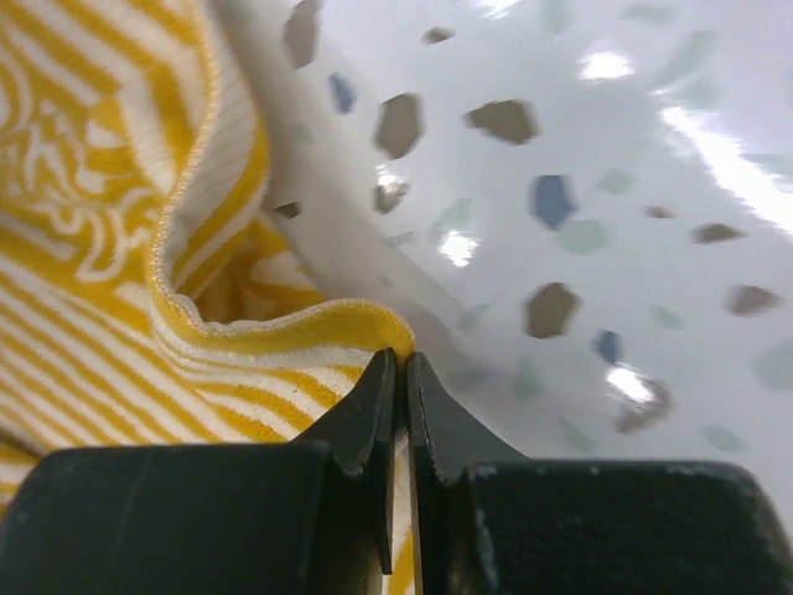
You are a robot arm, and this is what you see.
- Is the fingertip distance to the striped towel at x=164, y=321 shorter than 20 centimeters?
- Yep.
